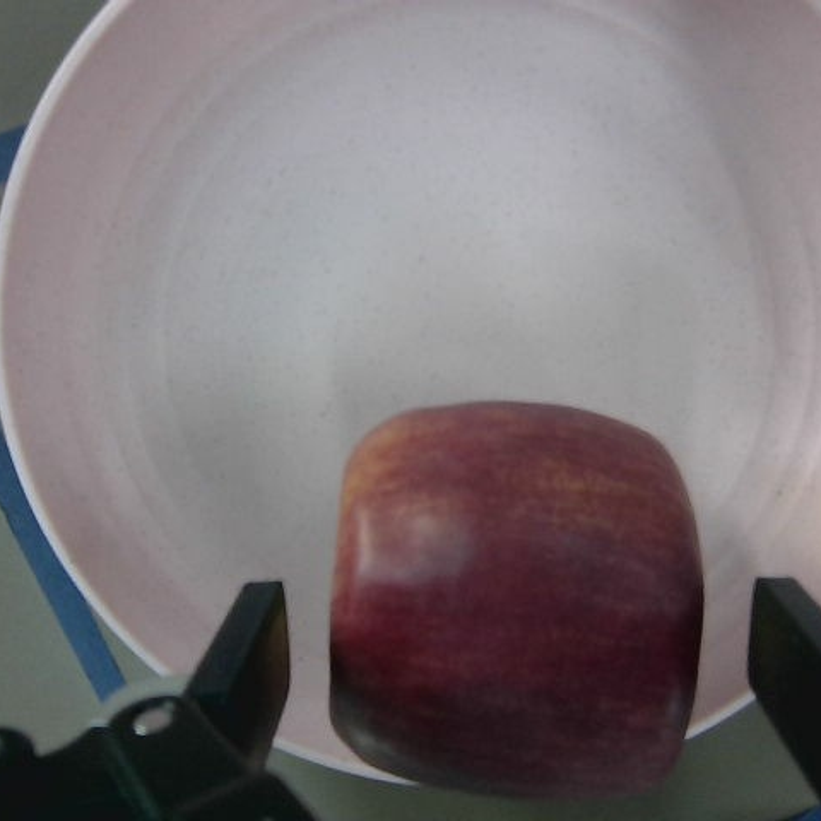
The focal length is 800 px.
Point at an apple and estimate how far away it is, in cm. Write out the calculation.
Location: (517, 637)
Edges: (333, 582), (701, 614)
Size in the image = sqrt((701 - 333)**2 + (614 - 582)**2) = 369 px
Real size ~ 6.2 cm
Distance from the camera = focal length * real size / size in the image = 800 * 6.2 / 369 = 13.4 cm
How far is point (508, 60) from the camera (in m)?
0.16
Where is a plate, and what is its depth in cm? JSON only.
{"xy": [300, 221], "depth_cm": 17.6}
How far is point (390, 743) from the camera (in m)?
0.13
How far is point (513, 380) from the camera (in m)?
0.19
